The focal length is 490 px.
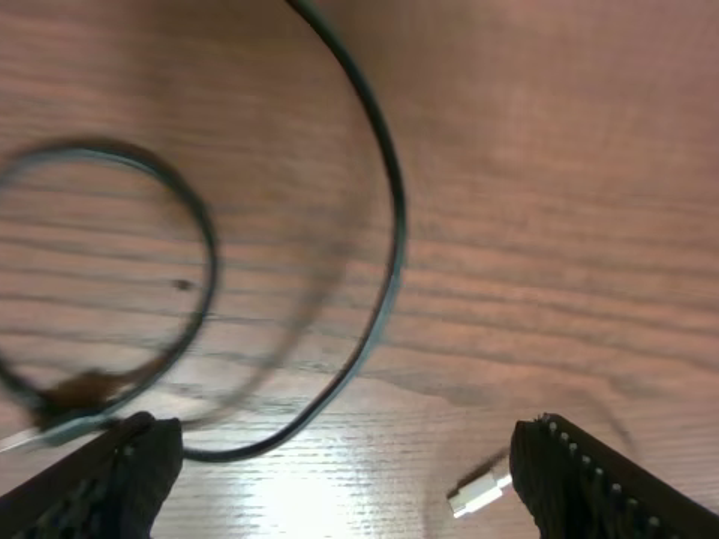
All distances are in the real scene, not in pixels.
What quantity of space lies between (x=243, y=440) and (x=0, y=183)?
0.13 meters

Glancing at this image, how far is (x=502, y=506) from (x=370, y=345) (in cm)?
10.8

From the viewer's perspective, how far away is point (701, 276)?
234mm

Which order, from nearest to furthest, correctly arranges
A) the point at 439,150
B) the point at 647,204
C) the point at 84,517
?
the point at 84,517 → the point at 439,150 → the point at 647,204

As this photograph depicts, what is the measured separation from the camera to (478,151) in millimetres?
198

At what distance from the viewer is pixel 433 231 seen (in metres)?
0.20

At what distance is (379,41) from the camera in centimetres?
18.3

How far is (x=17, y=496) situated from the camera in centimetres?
6.1

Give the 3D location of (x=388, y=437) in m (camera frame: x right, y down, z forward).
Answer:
(0.012, 0.073, 0.211)

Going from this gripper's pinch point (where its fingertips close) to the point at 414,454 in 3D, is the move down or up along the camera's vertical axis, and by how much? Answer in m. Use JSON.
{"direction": "down", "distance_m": 0.048}

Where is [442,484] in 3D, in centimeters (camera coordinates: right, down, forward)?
(3.8, 9.8, 22.1)

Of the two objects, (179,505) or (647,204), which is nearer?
(179,505)

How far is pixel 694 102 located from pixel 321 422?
0.22 m

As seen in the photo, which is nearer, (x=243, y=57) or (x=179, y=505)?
(x=243, y=57)

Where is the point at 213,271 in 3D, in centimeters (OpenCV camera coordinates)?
(-5.5, 0.1, 18.3)

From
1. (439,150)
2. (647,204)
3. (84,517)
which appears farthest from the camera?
(647,204)

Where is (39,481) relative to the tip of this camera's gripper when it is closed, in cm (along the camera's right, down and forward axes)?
(-4.1, -0.5, -3.0)

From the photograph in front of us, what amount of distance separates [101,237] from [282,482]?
0.400ft

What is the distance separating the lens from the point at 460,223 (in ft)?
0.66

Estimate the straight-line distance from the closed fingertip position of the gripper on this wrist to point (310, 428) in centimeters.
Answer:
11.3

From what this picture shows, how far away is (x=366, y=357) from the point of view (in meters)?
0.20

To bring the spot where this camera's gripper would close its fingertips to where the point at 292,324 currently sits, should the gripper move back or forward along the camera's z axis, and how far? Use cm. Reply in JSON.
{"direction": "forward", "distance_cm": 9.8}

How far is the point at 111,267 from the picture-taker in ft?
0.57

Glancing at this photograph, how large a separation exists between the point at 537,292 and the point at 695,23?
0.14 meters

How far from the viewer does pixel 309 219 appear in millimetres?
188

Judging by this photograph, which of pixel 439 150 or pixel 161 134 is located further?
pixel 439 150
